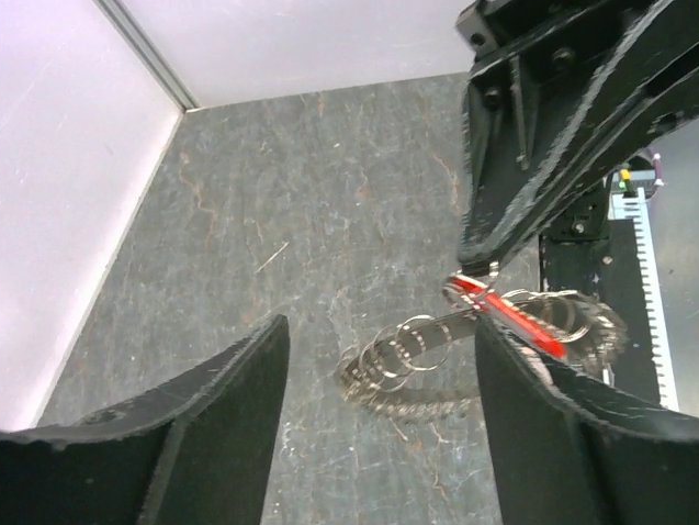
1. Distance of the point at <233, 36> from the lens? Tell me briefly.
The estimated depth of the point at <233, 36> from the camera is 90.2 centimeters.
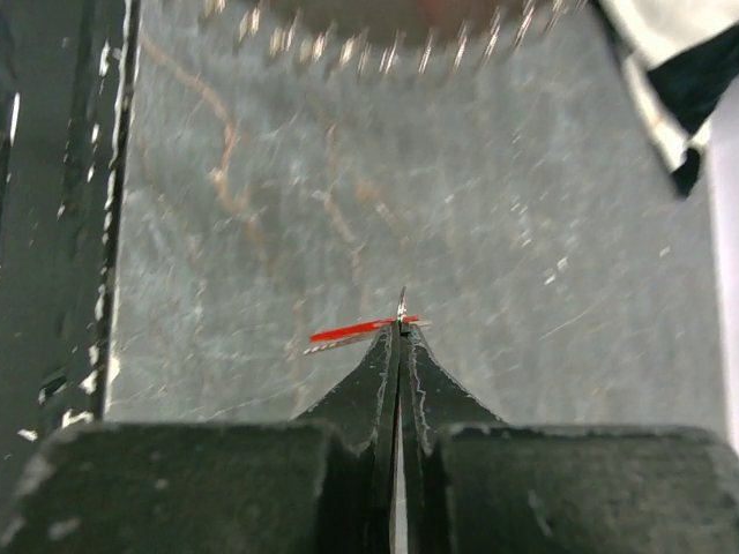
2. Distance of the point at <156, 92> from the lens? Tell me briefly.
The estimated depth of the point at <156, 92> from the camera is 26.1 centimeters.
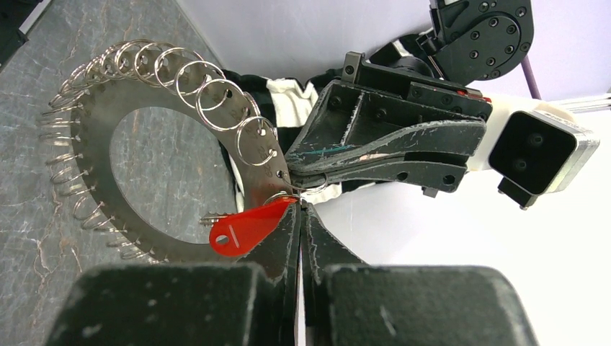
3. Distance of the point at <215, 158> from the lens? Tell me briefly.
The estimated depth of the point at <215, 158> from the camera is 69.0 centimeters.
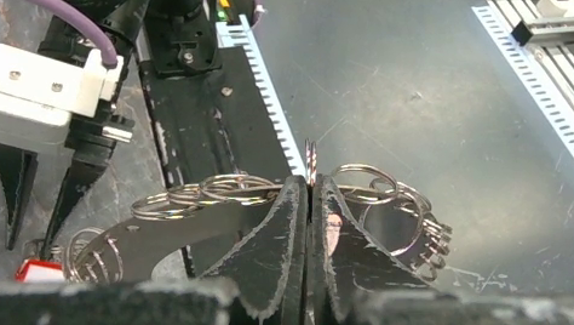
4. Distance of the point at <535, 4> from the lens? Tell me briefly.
The estimated depth of the point at <535, 4> from the camera is 76.9 centimeters.
